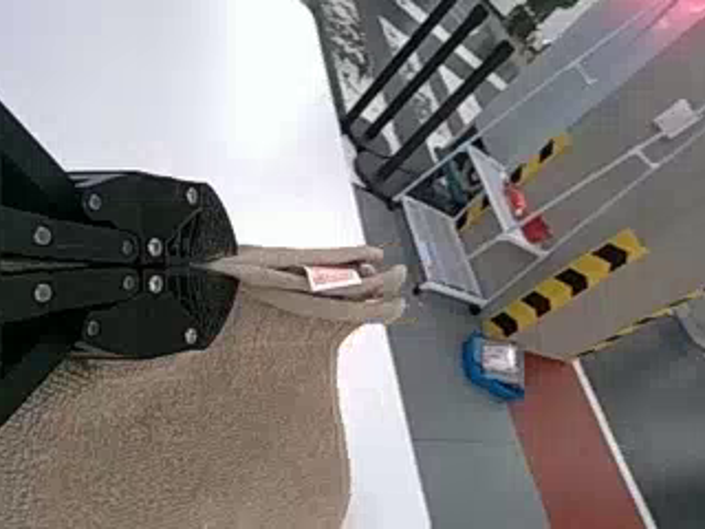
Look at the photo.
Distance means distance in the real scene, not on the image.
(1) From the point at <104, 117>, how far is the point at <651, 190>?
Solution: I'd say 1.90 metres.
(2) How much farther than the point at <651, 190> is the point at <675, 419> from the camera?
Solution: By about 1.55 metres.
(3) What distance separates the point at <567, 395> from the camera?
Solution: I'd estimate 2.44 metres.
